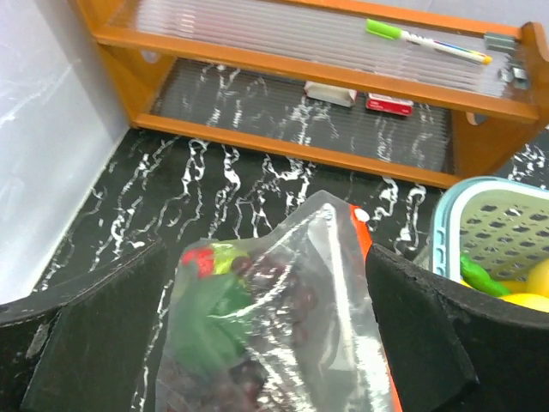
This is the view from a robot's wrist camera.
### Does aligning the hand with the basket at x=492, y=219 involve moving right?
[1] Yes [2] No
1

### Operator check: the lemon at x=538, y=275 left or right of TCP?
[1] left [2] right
2

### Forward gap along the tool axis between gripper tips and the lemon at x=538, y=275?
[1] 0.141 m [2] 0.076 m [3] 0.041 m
2

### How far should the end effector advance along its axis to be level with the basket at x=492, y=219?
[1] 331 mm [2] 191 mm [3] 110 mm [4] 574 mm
3

